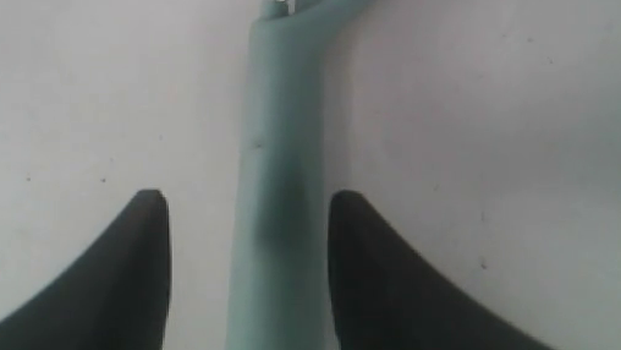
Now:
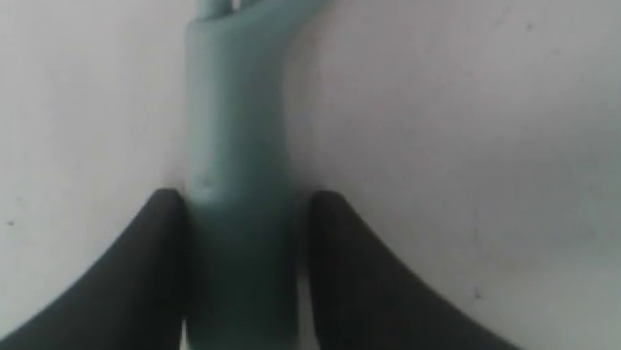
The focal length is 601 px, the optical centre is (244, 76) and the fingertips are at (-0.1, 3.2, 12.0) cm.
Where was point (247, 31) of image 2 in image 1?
[299, 29]
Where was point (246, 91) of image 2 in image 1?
[295, 77]
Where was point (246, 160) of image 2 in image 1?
[291, 134]
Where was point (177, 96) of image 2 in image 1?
[238, 85]
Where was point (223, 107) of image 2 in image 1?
[276, 89]
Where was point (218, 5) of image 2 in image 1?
[277, 9]
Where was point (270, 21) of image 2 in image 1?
[317, 23]
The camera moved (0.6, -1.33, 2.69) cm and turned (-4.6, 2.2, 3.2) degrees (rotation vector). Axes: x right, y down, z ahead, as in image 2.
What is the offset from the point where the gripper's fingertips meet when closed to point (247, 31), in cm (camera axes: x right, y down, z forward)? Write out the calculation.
In image 1: (299, 29)
Lens distortion: small
Corrected for the turn = (299, 29) rotated by (4.6, -2.2, -3.2) degrees = (272, -22)
Disparity in y = -22 − 31 = -53 px
Pixels from centre = -22 − 76 = -98 px
Depth = (focal length × move down − pixels from centre × move ahead) / disparity = (601 × (-1.33) − (-98) × 2.69) / (-53) = (-799.33 − (-263.62)) / (-53) = -535.71 / (-53) = 10.1 cm
Right of the camera = (x − centre x) × depth / focal length = (247 − 244) × 10.1 / 601 = 0.1 cm
Down from the camera = (y − centre y) × depth / focal length = (31 − 76) × 10.1 / 601 = -0.8 cm
From the fingertips = (right, down, depth) − fingertips = (0.1, -0.8, 10.1) − (-0.1, 3.2, 12.0) = (0.2, -4.0, -1.9) cm
Is that point where the fingertips would close? no
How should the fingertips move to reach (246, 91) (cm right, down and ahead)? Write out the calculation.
In image 1: (295, 77)
Lens distortion: small
Corrected for the turn = (295, 77) rotated by (4.6, -2.2, -3.2) degrees = (271, 27)
Disparity in y = 27 − 91 = -64 px
Pixels from centre = 27 − 76 = -49 px
Depth = (focal length × move down − pixels from centre × move ahead) / disparity = (601 × (-1.33) − (-49) × 2.69) / (-64) = (-799.33 − (-131.81)) / (-64) = -667.52 / (-64) = 10.4 cm
Right of the camera = (x − centre x) × depth / focal length = (246 − 244) × 10.4 / 601 = 0.0 cm
Down from the camera = (y − centre y) × depth / focal length = (91 − 76) × 10.4 / 601 = 0.3 cm
From the fingertips = (right, down, depth) − fingertips = (0.0, 0.3, 10.4) − (-0.1, 3.2, 12.0) = (0.1, -2.9, -1.6) cm
Is that point where the fingertips would close? no
